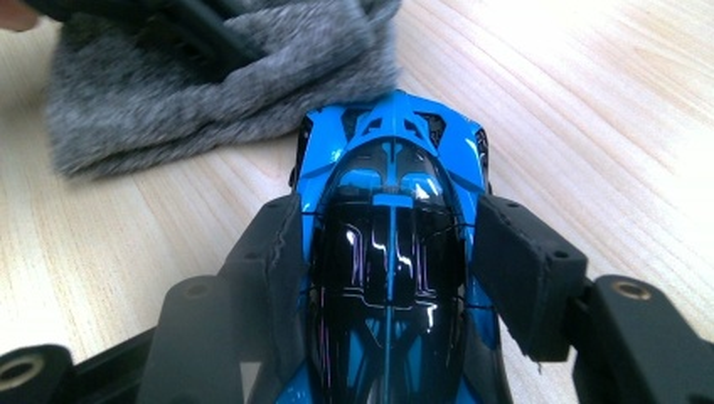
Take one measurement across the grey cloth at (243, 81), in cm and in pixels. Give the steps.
Real size ≈ 14.3 cm
Endpoints: (49, 99), (396, 67)
Apparent size = √((396 - 49)² + (99 - 67)²) = 348 px
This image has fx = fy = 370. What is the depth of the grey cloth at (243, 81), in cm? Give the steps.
Depth = focal length × real size / apparent size = 370 × 14.3 / 348 = 15.2 cm
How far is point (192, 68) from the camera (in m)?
0.144
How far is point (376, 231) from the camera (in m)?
0.099
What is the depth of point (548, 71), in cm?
17.6
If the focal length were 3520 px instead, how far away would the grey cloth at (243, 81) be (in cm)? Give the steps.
Depth = focal length × real size / apparent size = 3520 × 14.3 / 348 = 144.6 cm
